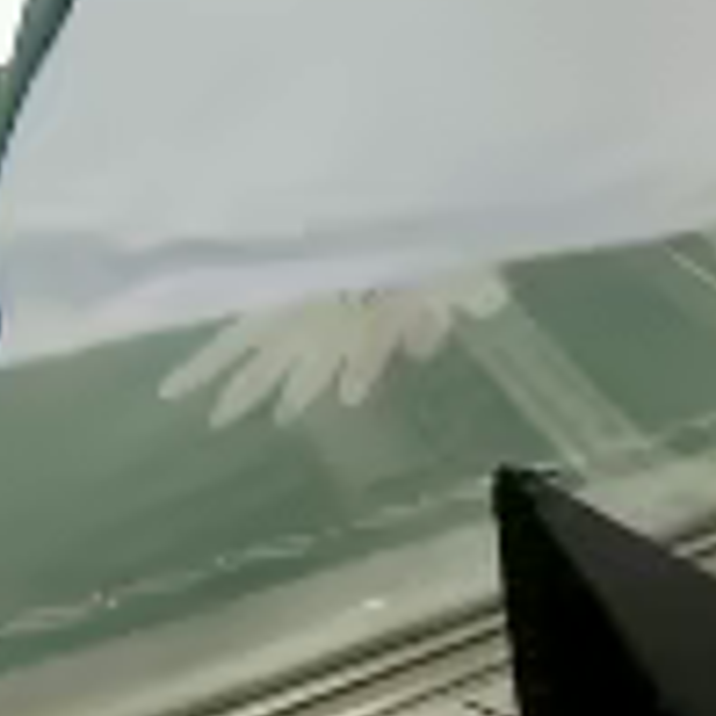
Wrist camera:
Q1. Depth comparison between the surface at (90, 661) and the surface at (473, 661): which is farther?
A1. the surface at (473, 661)

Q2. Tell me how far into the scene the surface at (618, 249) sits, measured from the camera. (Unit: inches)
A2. 16.9 in

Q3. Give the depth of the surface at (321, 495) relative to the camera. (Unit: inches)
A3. 16.8 in

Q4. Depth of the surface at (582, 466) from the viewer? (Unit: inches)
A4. 20.1 in

